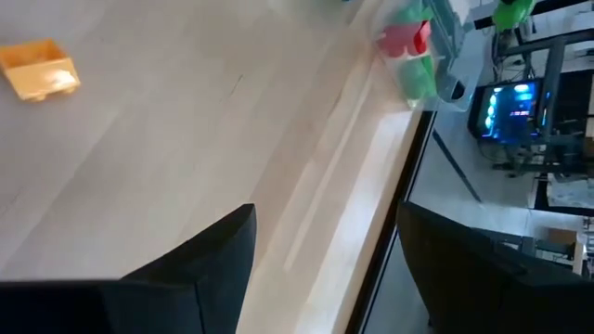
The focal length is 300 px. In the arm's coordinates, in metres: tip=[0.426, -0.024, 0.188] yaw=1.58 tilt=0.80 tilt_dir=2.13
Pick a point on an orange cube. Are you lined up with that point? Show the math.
Orange cube: at (39, 68)
Going straight down, the gripper lands at: (155, 193)
Gap right in the image: about -0.077 m
Gap up in the image: about 0.077 m
Image right, in the arm's axes = (cos(yaw), sin(yaw)) = (cos(1.58), sin(1.58)) = (-0.009, 1.000)
Image up, in the arm's axes = (-sin(yaw), cos(yaw)) = (-1.000, -0.009)
Move = gap right * image right + gap up * image up = -0.077 * (-0.009, 1.000) + 0.077 * (-1.000, -0.009) = (-0.076, -0.078) m
Target = tip + move = (0.426, -0.024) + (-0.076, -0.078) = (0.350, -0.102) m
Distance to move = sqrt((-0.076)^2 + (-0.078)^2) = 0.109 m
Lined up (within 0.02 m)? 0.109 >= 0.02, so no
